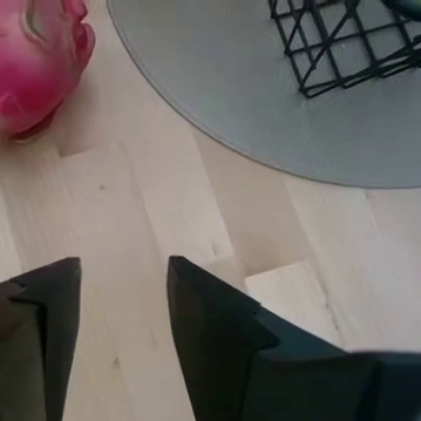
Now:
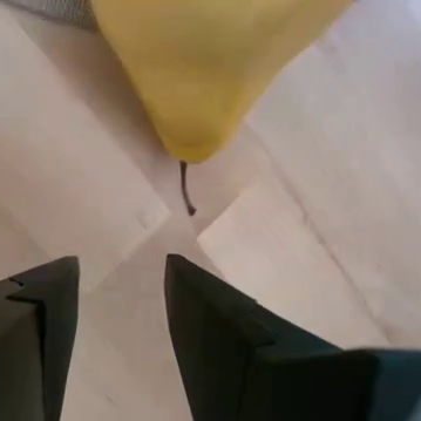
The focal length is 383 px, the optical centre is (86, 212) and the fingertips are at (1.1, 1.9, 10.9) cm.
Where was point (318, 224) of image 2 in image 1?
[335, 313]
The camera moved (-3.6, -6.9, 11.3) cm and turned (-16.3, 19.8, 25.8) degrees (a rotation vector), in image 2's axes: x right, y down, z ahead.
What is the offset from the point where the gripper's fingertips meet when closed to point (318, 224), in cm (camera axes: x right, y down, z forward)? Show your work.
Match in image 1: (335, 313)
Lens distortion: small
With the camera's turn undone = (335, 313) rotated by (16.3, -19.8, -25.8) degrees = (172, 124)
Shift in x = 172 − 318 = -146 px
Pixels from centre = 172 − 86 = 86 px
Depth = (focal length × move right − pixels from centre × move ahead) ÷ shift = (383 × (-3.6) − 86 × 11.3) ÷ (-146) = (-1378.8 − 971.8) ÷ (-146) = -2350.6 ÷ (-146) = 16.1 cm
Right of the camera = (x − centre x) × depth ÷ focal length = (318 − 86) × 16.1 ÷ 383 = 9.8 cm
Down from the camera = (y − centre y) × depth ÷ focal length = (224 − 212) × 16.1 ÷ 383 = 0.5 cm
From the fingertips = (right, down, depth) − fingertips = (9.8, 0.5, 16.1) − (1.1, 1.9, 10.9) = (8.7, -1.4, 5.2) cm
If I closed now, would that point be between the fingertips? no
